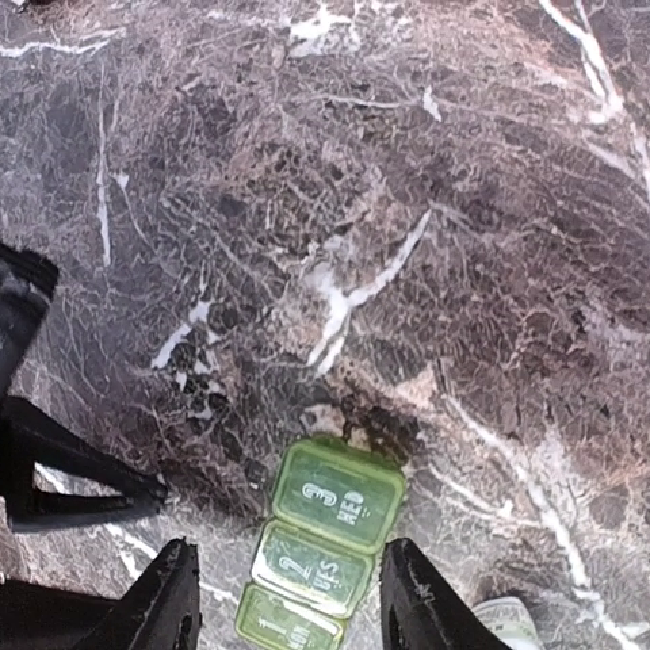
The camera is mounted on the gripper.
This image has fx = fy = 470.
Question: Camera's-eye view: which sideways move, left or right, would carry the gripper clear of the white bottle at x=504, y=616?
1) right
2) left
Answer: 2

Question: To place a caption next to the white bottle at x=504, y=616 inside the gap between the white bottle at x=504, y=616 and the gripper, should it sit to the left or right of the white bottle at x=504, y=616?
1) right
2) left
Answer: 2

